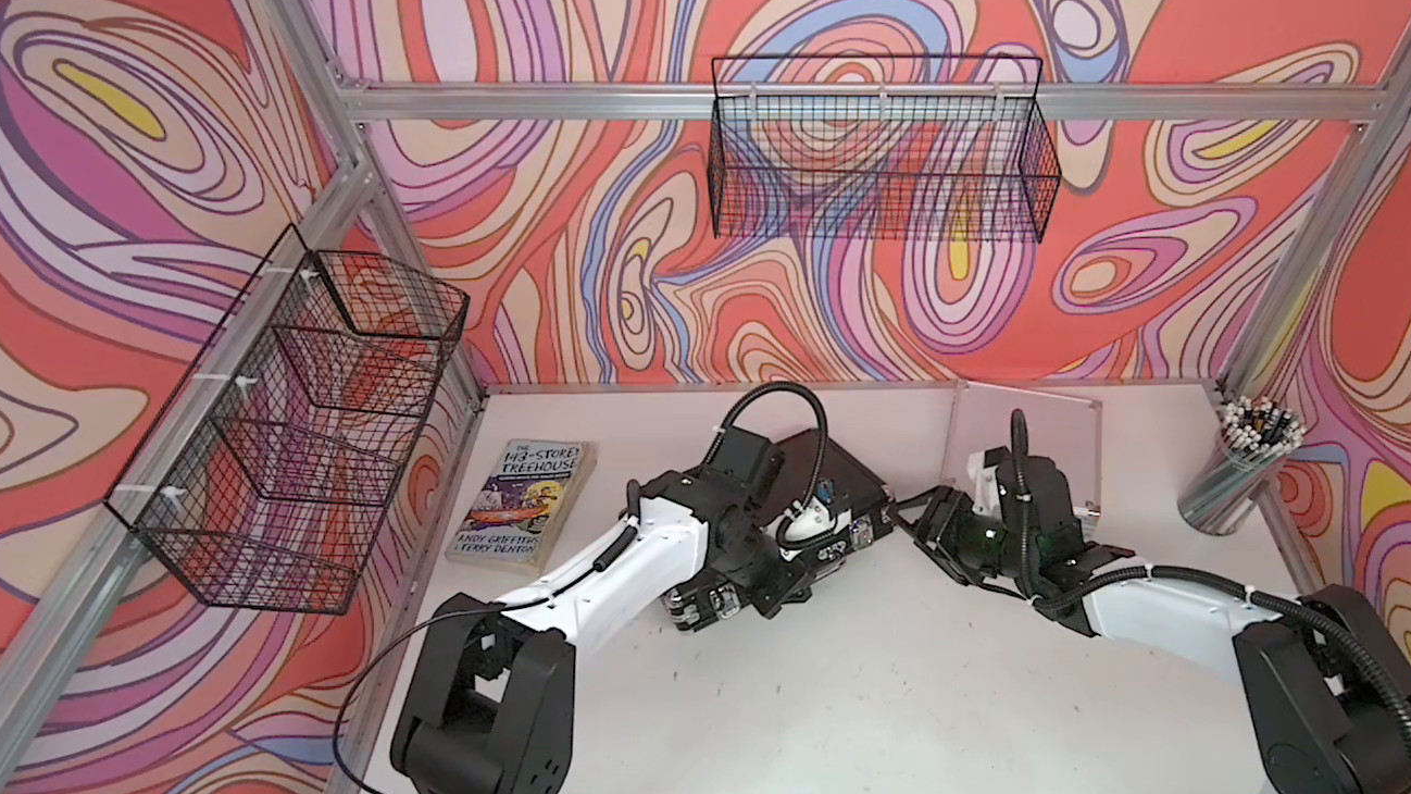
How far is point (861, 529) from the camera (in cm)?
94.3
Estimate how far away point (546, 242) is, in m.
1.07
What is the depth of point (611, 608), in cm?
54.0
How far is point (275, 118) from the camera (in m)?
0.82
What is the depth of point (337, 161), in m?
0.93
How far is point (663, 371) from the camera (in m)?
1.24
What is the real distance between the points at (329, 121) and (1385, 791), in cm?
113.9
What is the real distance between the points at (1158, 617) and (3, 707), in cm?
79.7
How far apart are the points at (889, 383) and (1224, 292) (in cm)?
49.9
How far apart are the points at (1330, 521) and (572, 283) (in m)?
1.07
